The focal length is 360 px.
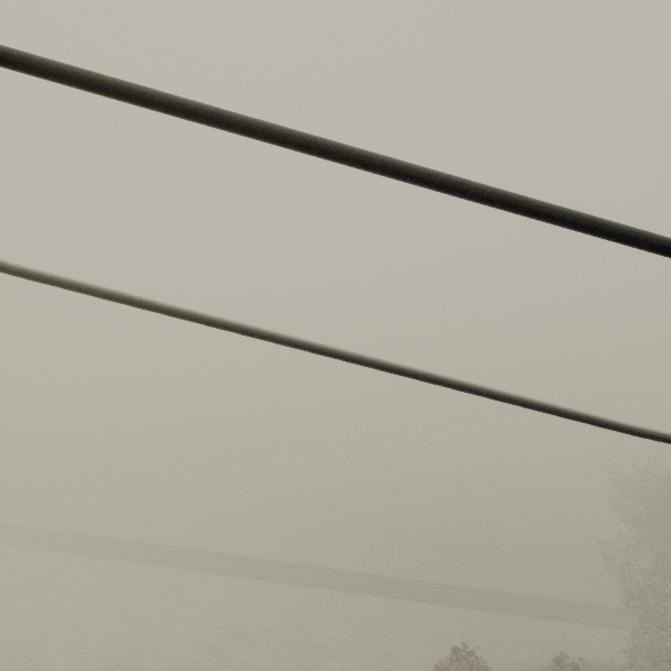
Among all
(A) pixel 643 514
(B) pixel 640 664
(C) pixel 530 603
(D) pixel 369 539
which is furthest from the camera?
(D) pixel 369 539

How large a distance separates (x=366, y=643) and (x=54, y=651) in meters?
19.2

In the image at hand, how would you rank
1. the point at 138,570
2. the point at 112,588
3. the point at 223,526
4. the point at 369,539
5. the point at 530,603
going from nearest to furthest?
1. the point at 112,588
2. the point at 138,570
3. the point at 530,603
4. the point at 223,526
5. the point at 369,539

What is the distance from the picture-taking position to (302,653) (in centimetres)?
2324

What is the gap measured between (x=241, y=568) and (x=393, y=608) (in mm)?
15415

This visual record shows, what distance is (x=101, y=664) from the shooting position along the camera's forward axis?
19242 millimetres

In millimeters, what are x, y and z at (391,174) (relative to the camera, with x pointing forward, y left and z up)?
(1133, -177, 512)

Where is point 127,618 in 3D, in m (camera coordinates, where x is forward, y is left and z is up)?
(24.92, 14.17, -19.30)

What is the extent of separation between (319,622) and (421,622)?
9730mm

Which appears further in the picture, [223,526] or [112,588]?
[223,526]

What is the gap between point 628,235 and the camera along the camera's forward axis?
1142 mm

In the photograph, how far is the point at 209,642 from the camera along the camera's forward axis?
23091 millimetres

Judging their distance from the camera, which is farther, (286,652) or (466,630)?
(466,630)

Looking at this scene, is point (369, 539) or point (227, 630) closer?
point (227, 630)
